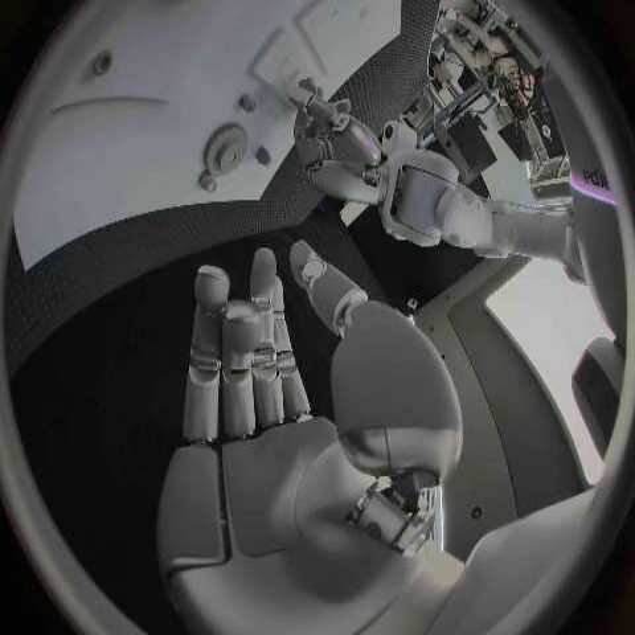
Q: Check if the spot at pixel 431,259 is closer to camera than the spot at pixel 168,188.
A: no
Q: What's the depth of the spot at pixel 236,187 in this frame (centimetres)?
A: 25.4
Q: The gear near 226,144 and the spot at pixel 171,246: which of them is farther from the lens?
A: spot at pixel 171,246
